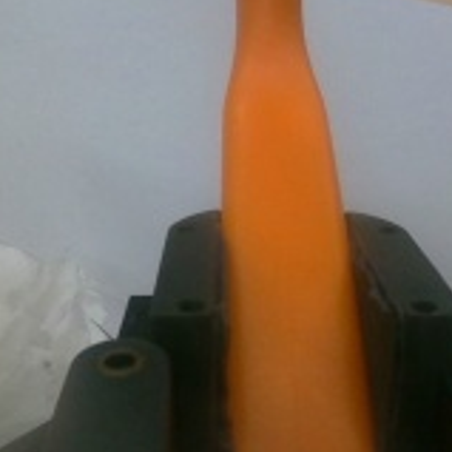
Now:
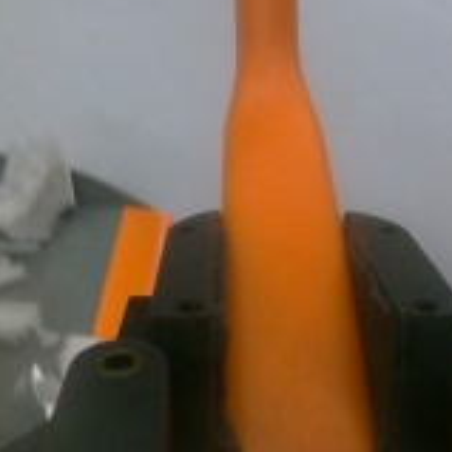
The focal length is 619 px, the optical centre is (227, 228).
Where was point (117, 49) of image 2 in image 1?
[4, 78]
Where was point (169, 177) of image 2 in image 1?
[43, 198]
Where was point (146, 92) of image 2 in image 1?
[28, 117]
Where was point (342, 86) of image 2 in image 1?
[216, 97]
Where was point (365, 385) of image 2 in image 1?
on the gripper
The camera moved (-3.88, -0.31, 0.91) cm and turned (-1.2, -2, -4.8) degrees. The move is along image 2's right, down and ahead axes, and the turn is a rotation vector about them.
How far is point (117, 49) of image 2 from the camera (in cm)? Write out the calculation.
Match in image 1: (4, 78)
Lens distortion: small
With the camera's turn undone = (4, 78) rotated by (1.2, 2, 4.8) degrees = (41, 49)
Parallax in x = 41 - 117 = -76 px
Pixels from centre = 41 - 227 = -186 px
Depth = (focal length * move right - pixels from centre * move ahead) / parallax = (619 * (-3.88) - (-186) * 0.91) / (-76) = (-2401.72 - (-169.26)) / (-76) = -2232.46 / (-76) = 29.4 cm
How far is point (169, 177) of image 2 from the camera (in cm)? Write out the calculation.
Match in image 1: (43, 198)
Lens distortion: small
With the camera's turn undone = (43, 198) rotated by (1.2, 2, 4.8) degrees = (70, 171)
Parallax in x = 70 - 169 = -99 px
Pixels from centre = 70 - 227 = -157 px
Depth = (focal length * move right - pixels from centre * move ahead) / parallax = (619 * (-3.88) - (-157) * 0.91) / (-99) = (-2401.72 - (-142.87)) / (-99) = -2258.85 / (-99) = 22.8 cm
